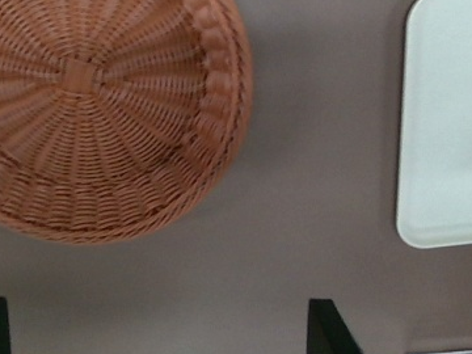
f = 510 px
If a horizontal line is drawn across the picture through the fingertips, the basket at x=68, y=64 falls above it.
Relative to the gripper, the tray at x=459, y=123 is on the right.
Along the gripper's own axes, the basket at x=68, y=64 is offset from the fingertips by 10.2 centimetres left, 7.3 centimetres up and 30.1 centimetres forward.
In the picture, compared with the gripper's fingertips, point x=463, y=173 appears higher.
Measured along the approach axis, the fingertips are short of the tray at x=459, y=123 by 33.7 centimetres.
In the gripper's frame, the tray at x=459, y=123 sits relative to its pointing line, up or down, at 1.6 centimetres up.
